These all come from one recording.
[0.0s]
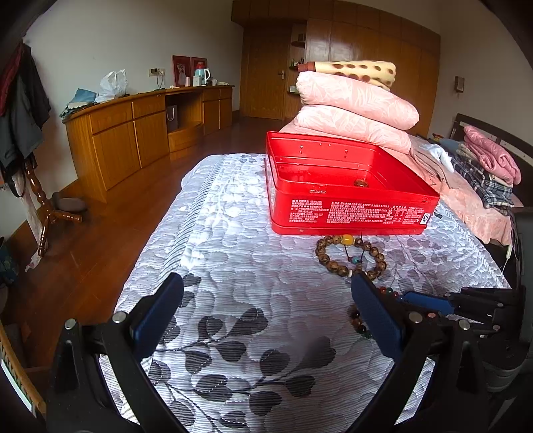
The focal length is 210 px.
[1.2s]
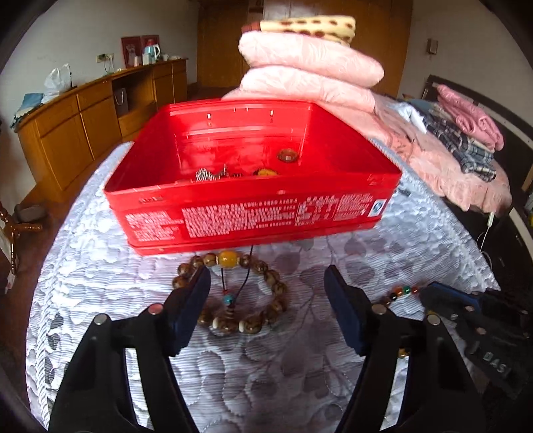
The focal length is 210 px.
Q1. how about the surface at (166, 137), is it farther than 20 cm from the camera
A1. yes

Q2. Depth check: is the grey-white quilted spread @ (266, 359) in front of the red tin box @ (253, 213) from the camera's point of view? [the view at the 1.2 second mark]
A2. yes

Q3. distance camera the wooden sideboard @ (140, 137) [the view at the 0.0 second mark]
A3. 126 cm

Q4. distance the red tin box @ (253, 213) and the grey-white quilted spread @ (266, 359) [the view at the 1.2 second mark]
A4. 10 cm

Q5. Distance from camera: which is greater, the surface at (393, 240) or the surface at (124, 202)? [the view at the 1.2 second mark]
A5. the surface at (393, 240)

